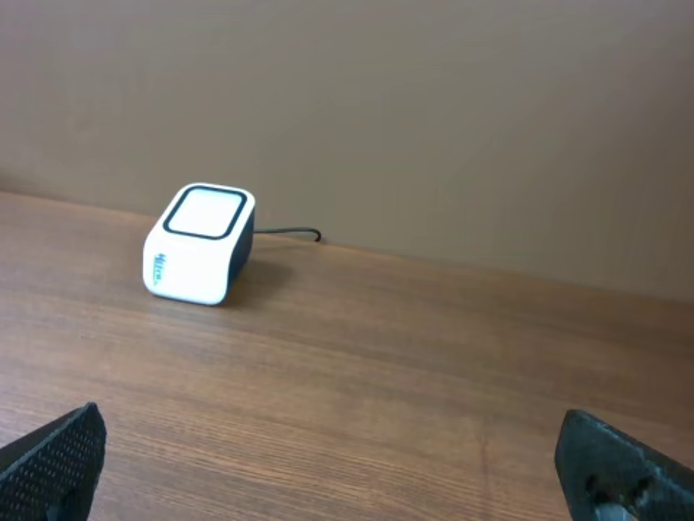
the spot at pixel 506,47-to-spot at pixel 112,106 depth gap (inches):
3.6
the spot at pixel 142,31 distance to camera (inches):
22.1
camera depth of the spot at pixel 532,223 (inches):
23.4
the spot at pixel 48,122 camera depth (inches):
24.7
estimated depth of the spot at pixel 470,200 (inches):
23.4
